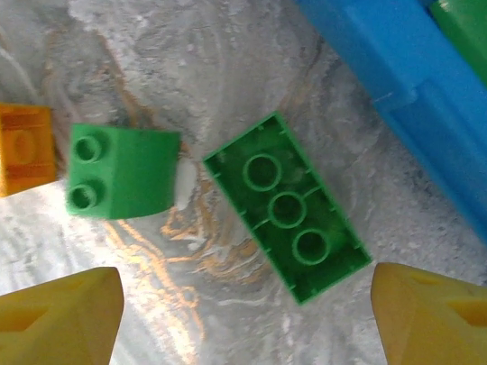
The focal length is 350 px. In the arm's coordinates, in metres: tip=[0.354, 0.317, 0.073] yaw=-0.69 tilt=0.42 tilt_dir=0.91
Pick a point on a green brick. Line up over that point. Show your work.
Green brick: at (263, 171)
Where the gripper would land: (248, 245)
Offset right in the picture ≈ 0.006 m
Offset up in the picture ≈ 0.026 m
Picture right, in the arm's axes = (cos(yaw), sin(yaw)) = (cos(-0.69), sin(-0.69)) = (0.771, -0.637)
Picture up, in the arm's axes = (-sin(yaw), cos(yaw)) = (0.637, 0.771)
Move = offset right × picture right + offset up × picture up = 0.006 × (0.771, -0.637) + 0.026 × (0.637, 0.771) = (0.021, 0.016) m
Goal = tip + move = (0.354, 0.317) + (0.021, 0.016) = (0.375, 0.333) m
Length of the move = √(0.021² + 0.016²) = 0.026 m
Lined up to begin with (within 0.02 m)? 0.026 ≥ 0.02, so no
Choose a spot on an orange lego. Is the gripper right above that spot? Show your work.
Orange lego: at (3, 140)
Where the gripper would land: (248, 245)
Offset right in the picture ≈ -0.083 m
Offset up in the picture ≈ 0.039 m
Picture right, in the arm's axes = (cos(yaw), sin(yaw)) = (cos(-0.69), sin(-0.69)) = (0.771, -0.637)
Picture up, in the arm's axes = (-sin(yaw), cos(yaw)) = (0.637, 0.771)
Move = offset right × picture right + offset up × picture up = -0.083 × (0.771, -0.637) + 0.039 × (0.637, 0.771) = (-0.039, 0.083) m
Goal = tip + move = (0.354, 0.317) + (-0.039, 0.083) = (0.315, 0.400) m
Length of the move = √((-0.039)² + 0.083²) = 0.092 m
Lined up (within 0.02 m)? 0.092 ≥ 0.02, so no
